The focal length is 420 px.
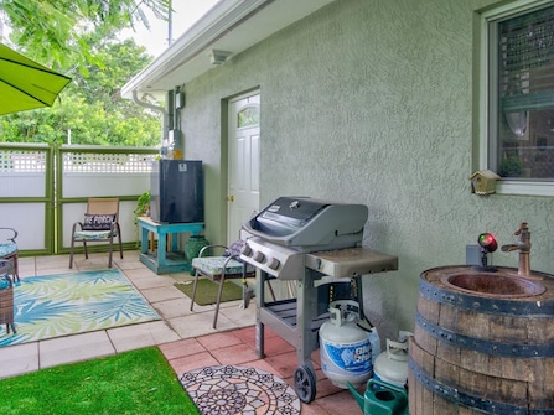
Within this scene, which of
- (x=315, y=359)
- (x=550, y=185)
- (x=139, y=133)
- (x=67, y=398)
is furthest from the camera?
(x=139, y=133)

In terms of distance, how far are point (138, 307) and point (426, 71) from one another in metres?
3.39

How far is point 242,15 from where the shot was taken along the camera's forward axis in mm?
3540

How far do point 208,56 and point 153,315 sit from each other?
3.01m

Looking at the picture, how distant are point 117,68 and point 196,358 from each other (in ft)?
52.6

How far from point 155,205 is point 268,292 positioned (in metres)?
2.44

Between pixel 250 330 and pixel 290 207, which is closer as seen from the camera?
pixel 290 207

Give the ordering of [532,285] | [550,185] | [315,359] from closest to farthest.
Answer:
[532,285] → [550,185] → [315,359]

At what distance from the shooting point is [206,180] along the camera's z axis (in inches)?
236

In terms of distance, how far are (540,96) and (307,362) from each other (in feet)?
6.39

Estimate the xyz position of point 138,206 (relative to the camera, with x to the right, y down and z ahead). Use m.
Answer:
(-2.37, -0.03, 7.18)

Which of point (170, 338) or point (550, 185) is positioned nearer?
point (550, 185)

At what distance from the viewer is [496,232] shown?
2260 mm

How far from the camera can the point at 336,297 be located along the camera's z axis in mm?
2867

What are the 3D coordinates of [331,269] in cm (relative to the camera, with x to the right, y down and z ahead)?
(30, 34, 239)

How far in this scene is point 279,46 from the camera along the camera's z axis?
412cm

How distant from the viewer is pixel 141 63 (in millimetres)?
17289

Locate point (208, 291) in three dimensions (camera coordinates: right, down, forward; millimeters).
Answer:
(-781, 956, 4871)

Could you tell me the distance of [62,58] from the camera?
144 inches

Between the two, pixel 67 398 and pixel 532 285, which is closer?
pixel 532 285

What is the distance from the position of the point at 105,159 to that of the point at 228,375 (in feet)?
17.4

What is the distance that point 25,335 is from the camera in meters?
3.54

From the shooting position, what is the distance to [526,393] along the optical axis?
133cm
